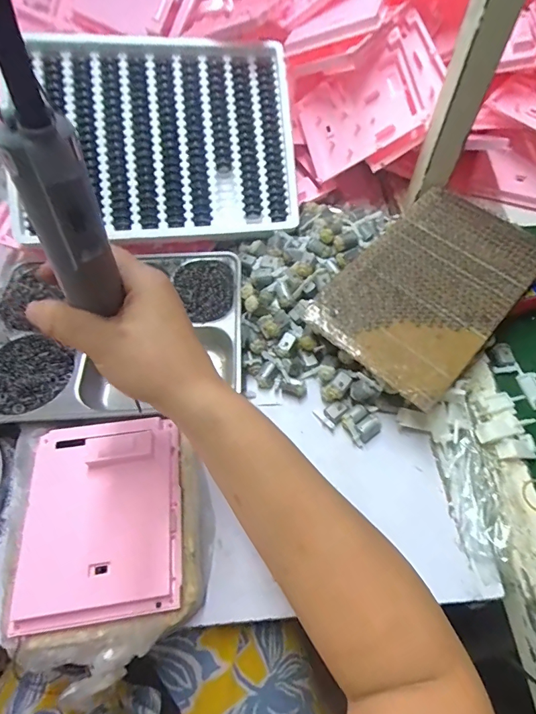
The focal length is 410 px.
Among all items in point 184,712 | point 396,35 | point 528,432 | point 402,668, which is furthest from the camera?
point 396,35

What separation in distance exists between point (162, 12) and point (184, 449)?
0.575 meters

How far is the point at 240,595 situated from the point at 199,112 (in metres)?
0.553

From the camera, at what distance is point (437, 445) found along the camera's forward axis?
432 millimetres

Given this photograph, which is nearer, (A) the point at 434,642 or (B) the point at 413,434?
(A) the point at 434,642

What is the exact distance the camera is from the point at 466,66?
1.325 feet

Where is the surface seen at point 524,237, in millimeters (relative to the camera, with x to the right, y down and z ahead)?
(303, -141, 474)

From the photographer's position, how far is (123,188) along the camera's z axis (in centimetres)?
51.9

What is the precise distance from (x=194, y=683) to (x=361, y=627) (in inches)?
9.65

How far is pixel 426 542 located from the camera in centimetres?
38.9

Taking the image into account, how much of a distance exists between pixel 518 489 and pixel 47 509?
1.410ft

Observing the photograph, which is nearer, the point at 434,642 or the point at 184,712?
the point at 434,642

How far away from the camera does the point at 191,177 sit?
532 millimetres

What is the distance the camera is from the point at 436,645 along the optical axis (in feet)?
0.752

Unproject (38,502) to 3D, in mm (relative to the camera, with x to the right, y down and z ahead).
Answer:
(-195, 124, 365)

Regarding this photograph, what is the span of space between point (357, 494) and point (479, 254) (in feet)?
1.007

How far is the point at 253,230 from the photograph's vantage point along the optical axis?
1.774ft

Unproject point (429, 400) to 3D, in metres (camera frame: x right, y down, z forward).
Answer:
(0.157, 0.042, 0.396)

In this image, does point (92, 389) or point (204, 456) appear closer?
point (204, 456)

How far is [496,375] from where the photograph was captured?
1.518 ft

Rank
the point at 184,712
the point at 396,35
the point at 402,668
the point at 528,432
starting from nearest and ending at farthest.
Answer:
the point at 402,668
the point at 184,712
the point at 528,432
the point at 396,35

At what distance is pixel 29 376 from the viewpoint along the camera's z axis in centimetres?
44.2

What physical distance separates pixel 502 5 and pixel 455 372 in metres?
0.336
